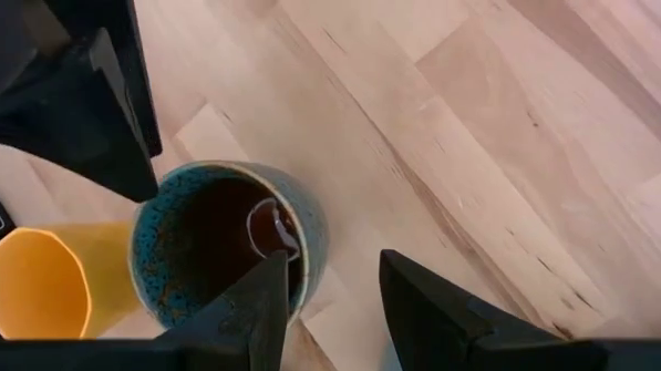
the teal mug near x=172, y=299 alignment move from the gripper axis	Left 8.4cm / down 6.5cm.
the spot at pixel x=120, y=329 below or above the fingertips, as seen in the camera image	Below.
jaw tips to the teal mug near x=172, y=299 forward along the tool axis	7.0cm.
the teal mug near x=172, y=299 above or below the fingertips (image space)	Below.
